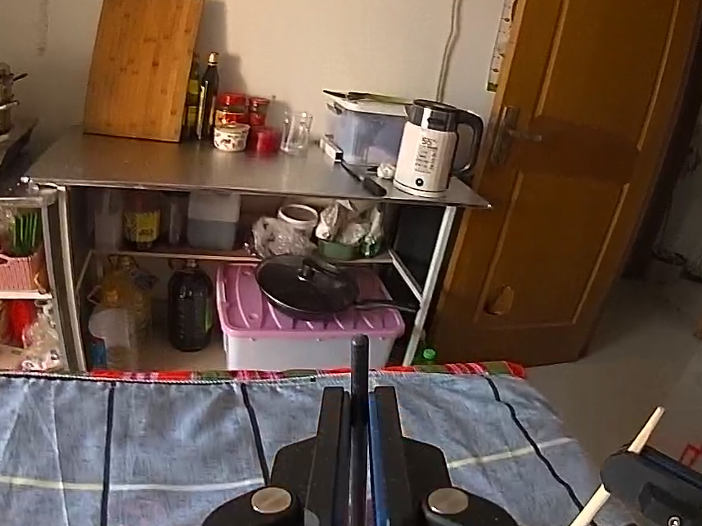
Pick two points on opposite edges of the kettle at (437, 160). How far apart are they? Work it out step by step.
True span ≈ 24.3 cm
Edge pixels: (430, 196), (448, 104)
Span in the image = √((448 − 430)² + (196 − 104)²) = 94 px
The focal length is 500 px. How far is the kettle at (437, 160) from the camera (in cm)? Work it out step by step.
Depth = focal length × true span ÷ span in the image = 500 × 24.3 ÷ 94 = 129.3 cm
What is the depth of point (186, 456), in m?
0.467
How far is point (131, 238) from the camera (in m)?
1.421
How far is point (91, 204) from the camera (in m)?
1.324
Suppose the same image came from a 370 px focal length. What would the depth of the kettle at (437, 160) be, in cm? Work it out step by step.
Depth = focal length × true span ÷ span in the image = 370 × 24.3 ÷ 94 = 95.6 cm
